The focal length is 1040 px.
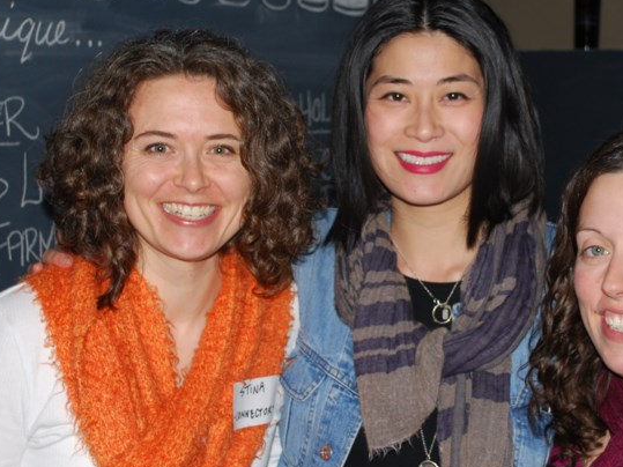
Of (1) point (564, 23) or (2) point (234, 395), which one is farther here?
(1) point (564, 23)

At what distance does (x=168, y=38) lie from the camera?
1.93m

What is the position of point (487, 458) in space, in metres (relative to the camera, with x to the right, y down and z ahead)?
(0.32, 0.40, 1.86)

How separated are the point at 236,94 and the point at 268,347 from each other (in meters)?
0.51

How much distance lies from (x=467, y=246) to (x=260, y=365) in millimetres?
468

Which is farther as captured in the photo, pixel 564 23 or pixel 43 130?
pixel 564 23

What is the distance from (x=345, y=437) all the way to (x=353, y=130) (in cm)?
61

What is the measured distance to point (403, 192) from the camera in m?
1.97

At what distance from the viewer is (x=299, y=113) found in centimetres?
205

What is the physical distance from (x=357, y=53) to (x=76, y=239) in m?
0.63

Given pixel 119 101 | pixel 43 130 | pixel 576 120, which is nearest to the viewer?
pixel 119 101

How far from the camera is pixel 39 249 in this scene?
314cm

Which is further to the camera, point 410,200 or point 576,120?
point 576,120

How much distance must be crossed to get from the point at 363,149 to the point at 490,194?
0.90 ft

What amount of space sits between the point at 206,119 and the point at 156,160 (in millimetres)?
112

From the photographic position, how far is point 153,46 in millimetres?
1899

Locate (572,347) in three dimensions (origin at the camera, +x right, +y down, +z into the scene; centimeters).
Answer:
(44, 19, 174)

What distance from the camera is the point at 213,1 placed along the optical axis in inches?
145

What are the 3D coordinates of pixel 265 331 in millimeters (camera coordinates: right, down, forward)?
(-91, 194, 2086)

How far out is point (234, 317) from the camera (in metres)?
2.01

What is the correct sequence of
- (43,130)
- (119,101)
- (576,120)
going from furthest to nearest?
(576,120) > (43,130) > (119,101)

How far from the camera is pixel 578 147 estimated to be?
5246mm

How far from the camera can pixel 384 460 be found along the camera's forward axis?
6.22 ft
